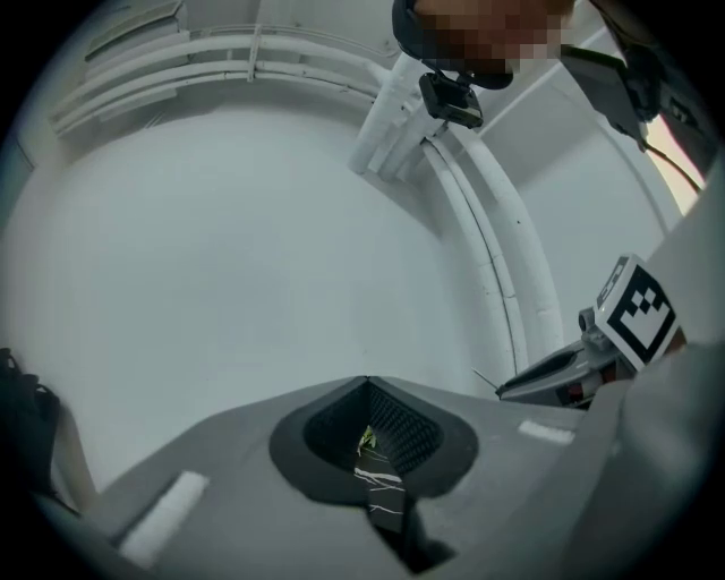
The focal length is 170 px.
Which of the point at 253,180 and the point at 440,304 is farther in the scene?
the point at 440,304

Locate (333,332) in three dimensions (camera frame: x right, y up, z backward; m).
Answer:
(-0.106, -0.143, -0.573)

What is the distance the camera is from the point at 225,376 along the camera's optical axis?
393mm

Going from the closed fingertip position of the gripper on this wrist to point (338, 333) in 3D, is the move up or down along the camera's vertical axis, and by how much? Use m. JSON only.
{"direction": "down", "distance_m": 0.094}

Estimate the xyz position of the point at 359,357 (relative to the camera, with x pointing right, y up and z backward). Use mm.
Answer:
(-17, -237, -585)

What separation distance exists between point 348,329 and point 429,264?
56.2 cm

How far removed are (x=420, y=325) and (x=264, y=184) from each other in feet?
3.050

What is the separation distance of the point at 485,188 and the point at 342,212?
0.725m

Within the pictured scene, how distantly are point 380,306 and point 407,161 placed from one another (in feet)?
2.933

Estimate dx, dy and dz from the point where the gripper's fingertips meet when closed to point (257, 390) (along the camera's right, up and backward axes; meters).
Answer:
(-0.329, -0.245, -0.312)

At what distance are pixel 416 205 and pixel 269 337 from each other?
3.441 ft

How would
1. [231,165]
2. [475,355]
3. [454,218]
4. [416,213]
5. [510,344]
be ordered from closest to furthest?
[510,344] → [231,165] → [475,355] → [454,218] → [416,213]

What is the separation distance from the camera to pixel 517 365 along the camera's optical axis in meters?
0.445

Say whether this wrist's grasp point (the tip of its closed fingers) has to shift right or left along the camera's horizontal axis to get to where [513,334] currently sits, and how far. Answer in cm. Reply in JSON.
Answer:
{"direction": "right", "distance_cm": 49.5}

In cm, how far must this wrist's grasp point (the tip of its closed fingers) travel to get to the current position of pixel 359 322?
51.7

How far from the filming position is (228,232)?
499 mm

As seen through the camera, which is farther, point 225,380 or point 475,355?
point 475,355

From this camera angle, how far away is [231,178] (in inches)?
21.48

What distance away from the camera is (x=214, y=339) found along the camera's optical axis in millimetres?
407

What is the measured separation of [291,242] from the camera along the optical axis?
0.593 m

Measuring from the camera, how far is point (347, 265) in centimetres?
66.5

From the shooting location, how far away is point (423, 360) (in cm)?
68.9

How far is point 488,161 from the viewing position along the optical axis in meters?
0.466

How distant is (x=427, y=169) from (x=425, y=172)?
0.090 ft

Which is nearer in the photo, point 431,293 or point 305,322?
point 305,322

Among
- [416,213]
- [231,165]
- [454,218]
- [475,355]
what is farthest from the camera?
[416,213]

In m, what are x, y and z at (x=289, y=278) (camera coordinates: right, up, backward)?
(-0.258, 0.045, -0.558)
